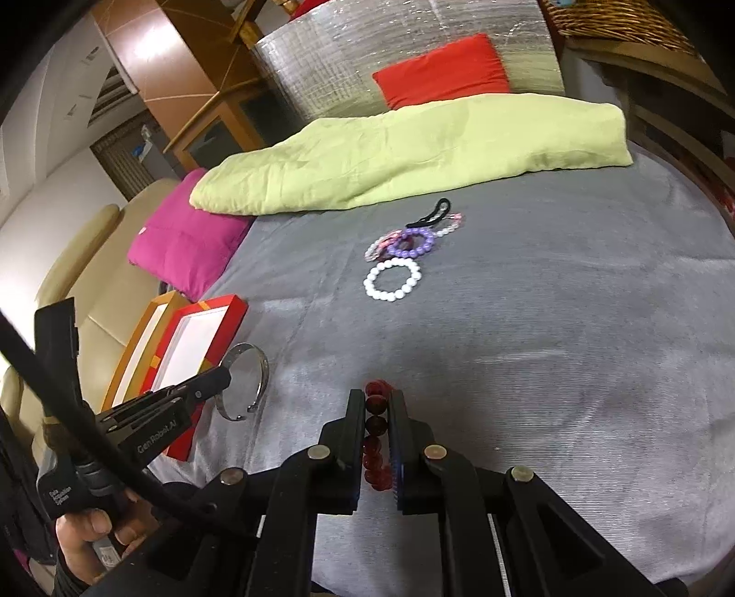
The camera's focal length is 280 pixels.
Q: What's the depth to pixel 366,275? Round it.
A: 34 cm
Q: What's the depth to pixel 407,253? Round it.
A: 32 cm
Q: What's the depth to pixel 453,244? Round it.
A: 31 cm
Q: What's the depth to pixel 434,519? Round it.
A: 16 cm
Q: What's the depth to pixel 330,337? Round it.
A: 30 cm
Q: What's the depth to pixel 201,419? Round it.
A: 32 cm
